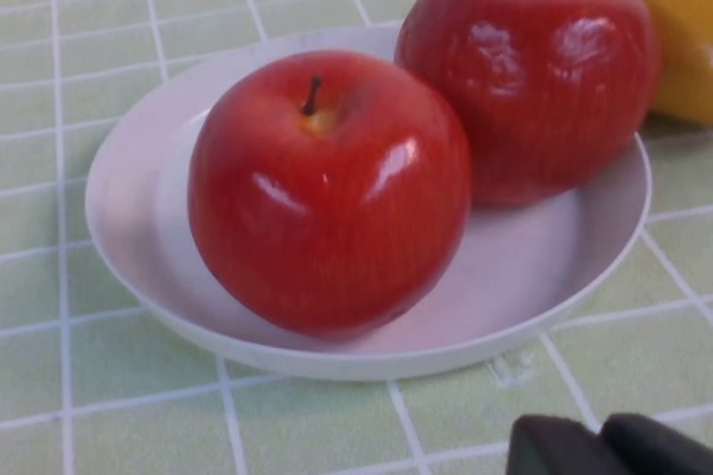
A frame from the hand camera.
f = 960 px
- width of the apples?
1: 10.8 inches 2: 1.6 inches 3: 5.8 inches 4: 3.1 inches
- 4
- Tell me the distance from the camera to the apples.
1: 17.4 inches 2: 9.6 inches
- 2
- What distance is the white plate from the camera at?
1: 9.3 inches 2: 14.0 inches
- 2
